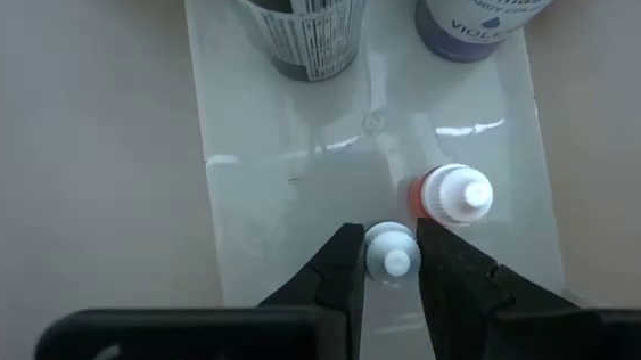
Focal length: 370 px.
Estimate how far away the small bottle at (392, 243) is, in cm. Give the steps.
Physical size ≈ 1.6 cm
Edge pixels: (392, 222), (392, 283)
Apparent size = 283 - 222 = 61 px
Distance from the camera = focal length × physical size / apparent size = 370 × 1.6 / 61 = 9.7 cm
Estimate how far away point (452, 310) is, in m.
0.07
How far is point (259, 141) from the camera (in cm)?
13.6
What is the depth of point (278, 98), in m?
0.14
